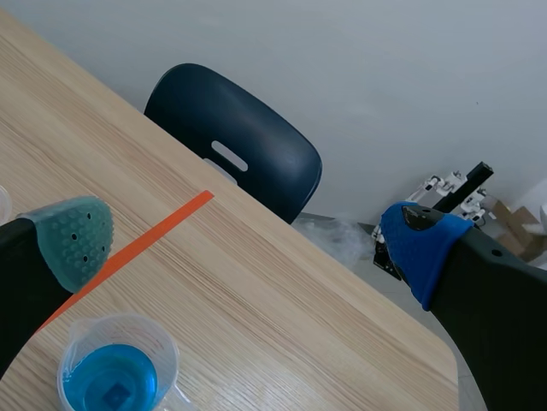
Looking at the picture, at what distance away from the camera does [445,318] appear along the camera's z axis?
9.0 centimetres

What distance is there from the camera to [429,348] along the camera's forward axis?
581 mm

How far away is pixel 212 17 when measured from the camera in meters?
1.030

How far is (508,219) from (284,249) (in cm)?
200.6

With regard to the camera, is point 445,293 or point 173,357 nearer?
point 445,293

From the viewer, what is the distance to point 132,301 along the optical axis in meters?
0.402

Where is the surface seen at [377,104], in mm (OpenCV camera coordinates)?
(403, -405, 1368)

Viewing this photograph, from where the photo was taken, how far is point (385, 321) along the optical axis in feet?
1.892

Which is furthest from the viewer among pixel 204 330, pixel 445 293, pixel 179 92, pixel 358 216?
pixel 358 216

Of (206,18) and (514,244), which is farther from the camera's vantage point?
(514,244)

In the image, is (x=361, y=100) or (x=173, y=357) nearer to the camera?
(x=173, y=357)

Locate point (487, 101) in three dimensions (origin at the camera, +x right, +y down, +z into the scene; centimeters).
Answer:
(91.8, -45.0, 145.4)

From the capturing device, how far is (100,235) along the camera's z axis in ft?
0.330

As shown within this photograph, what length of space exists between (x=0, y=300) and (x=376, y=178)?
172.4 centimetres

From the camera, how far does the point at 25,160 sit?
0.465 meters

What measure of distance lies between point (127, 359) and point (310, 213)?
1.529 meters

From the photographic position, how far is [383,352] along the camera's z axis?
52.7cm

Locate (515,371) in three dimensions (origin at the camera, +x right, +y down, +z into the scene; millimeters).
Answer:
(50, 35, 70)

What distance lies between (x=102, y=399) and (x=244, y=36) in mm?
1069

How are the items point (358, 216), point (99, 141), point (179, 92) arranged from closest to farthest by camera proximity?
1. point (99, 141)
2. point (179, 92)
3. point (358, 216)

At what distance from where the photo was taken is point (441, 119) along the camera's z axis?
148.0 cm

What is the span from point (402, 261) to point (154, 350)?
11.83 inches

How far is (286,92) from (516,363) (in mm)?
1276
